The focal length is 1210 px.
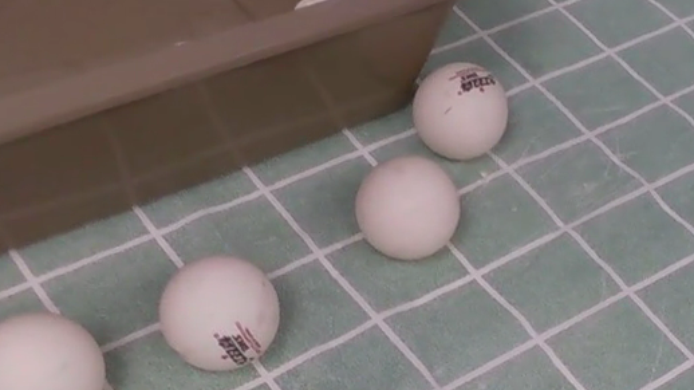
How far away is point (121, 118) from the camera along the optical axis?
1.405ft

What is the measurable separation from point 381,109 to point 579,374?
5.95 inches

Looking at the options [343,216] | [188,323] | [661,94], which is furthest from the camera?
[661,94]

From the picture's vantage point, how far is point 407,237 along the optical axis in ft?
1.52

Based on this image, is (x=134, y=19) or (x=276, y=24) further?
(x=134, y=19)

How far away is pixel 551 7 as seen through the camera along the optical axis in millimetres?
611

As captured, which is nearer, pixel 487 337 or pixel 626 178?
pixel 487 337

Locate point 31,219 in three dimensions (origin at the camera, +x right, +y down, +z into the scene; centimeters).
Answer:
(-11.3, 0.9, 45.5)

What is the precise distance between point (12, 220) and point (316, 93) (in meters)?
0.12

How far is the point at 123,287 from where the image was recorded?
460 millimetres

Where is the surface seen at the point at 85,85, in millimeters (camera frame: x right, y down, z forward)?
(-82, -34, 404)

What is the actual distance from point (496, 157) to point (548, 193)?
0.03m

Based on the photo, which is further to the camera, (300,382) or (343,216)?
(343,216)

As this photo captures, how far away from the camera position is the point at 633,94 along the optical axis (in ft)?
1.87

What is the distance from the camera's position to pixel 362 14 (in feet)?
1.46

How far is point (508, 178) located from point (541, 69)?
0.08 m

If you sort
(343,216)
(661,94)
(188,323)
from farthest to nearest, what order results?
1. (661,94)
2. (343,216)
3. (188,323)

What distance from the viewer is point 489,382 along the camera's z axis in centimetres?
44.0

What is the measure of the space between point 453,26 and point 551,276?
0.16m

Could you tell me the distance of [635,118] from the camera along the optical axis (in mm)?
556

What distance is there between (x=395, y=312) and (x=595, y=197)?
113 mm

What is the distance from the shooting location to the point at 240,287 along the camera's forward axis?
423mm

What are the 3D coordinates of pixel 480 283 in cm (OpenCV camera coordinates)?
(5.2, 3.5, 47.5)
